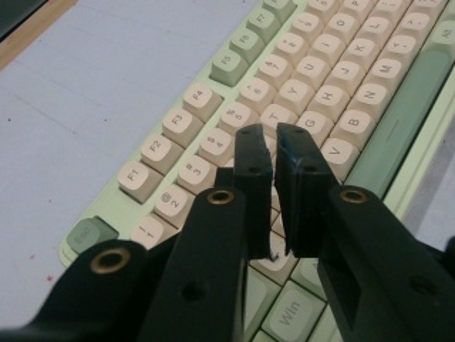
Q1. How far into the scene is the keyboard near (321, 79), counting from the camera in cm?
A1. around 17 cm

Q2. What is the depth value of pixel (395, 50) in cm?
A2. around 16 cm

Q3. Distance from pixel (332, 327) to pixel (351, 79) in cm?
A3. around 12 cm

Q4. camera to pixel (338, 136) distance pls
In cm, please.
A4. around 15 cm

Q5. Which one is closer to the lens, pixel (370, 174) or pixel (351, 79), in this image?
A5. pixel (370, 174)

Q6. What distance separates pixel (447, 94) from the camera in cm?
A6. around 15 cm

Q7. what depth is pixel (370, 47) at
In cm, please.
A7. around 17 cm

